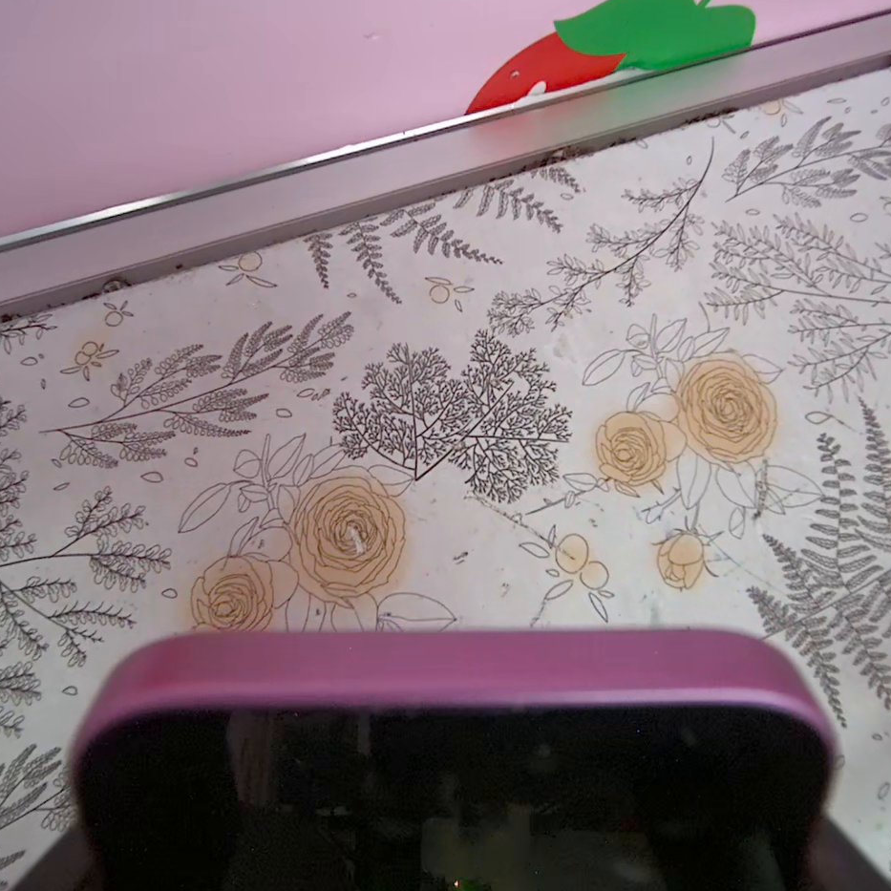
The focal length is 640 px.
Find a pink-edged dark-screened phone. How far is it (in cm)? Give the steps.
Location: (225, 785)
Endpoints: (74, 776), (828, 776)
Apparent size = 828 - 74 = 754 px
Actual size ≈ 7.2 cm
Distance = focal length * actual size / apparent size = 640 * 7.2 / 754 = 6.1 cm
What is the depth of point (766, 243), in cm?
26.8
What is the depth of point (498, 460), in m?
0.232
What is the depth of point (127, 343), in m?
0.233
